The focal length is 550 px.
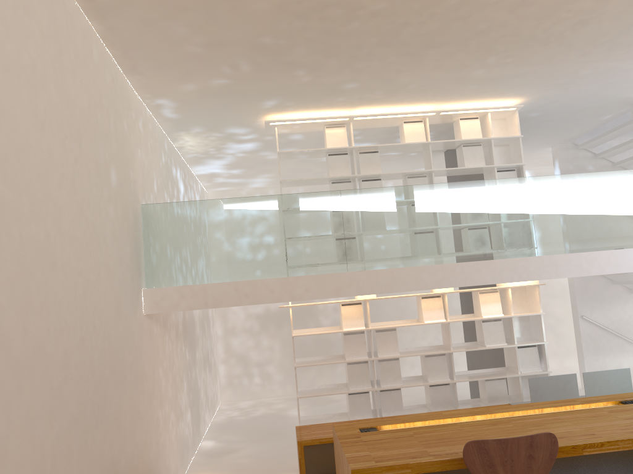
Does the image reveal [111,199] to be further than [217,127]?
No

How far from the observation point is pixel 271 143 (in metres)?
7.30

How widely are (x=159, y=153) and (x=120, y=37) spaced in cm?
203

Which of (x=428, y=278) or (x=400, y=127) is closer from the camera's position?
(x=428, y=278)

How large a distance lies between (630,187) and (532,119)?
86.0 inches

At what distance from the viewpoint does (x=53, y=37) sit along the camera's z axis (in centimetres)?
316

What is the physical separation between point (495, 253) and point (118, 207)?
3363 mm

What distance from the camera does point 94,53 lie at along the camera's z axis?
12.9ft

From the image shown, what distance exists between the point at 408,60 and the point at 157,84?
7.48ft

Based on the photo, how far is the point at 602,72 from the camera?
223 inches

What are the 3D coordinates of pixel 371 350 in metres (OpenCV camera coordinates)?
(0.62, 1.27, 6.10)

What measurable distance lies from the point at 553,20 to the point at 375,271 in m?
2.57

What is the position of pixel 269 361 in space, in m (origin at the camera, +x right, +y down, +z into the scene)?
(-0.86, 2.28, 10.04)

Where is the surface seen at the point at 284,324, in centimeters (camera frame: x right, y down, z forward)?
(-59, 163, 1013)

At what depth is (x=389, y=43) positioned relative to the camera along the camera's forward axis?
463cm

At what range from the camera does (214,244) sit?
4973 millimetres

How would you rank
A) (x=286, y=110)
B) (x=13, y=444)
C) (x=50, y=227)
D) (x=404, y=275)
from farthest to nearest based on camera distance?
(x=286, y=110) > (x=404, y=275) > (x=50, y=227) > (x=13, y=444)

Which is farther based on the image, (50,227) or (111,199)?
(111,199)

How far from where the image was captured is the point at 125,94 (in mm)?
4746

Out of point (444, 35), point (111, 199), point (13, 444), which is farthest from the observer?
point (444, 35)

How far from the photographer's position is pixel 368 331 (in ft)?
20.3

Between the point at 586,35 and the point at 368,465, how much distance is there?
4298mm

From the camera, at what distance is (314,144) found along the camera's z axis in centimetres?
755
